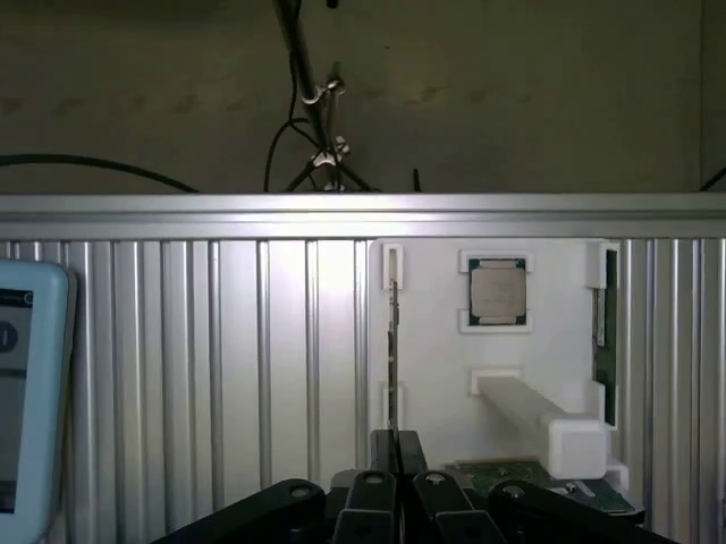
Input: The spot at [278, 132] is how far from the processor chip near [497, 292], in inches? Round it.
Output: approx. 39 inches
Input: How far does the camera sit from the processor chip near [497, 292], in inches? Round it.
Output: approx. 13 inches
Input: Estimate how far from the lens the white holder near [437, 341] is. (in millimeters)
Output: approx. 355 millimeters
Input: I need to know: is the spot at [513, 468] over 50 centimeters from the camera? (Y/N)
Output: N
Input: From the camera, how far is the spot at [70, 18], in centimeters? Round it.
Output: approx. 121 centimeters
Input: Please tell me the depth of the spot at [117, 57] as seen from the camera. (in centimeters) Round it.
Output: approx. 121 centimeters
